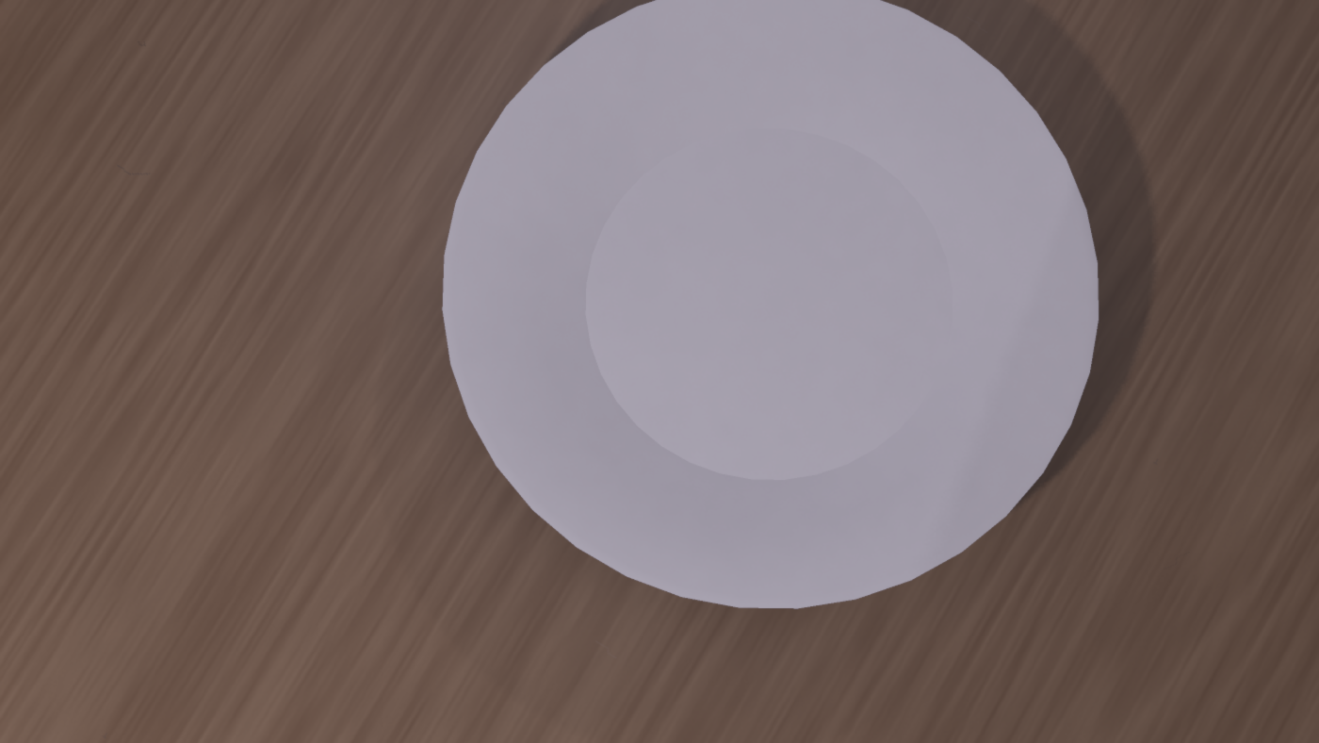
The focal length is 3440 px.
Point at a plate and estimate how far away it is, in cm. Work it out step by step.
Location: (771, 297)
Endpoints: (443, 304), (1098, 304)
Span in pixels = 1098 - 443 = 655 px
True span ≈ 18.4 cm
Distance = focal length · true span / span in pixels = 3440 · 18.4 / 655 = 96.6 cm
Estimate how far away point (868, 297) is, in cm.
98.5
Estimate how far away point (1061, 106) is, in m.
1.004
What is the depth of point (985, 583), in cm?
96.6
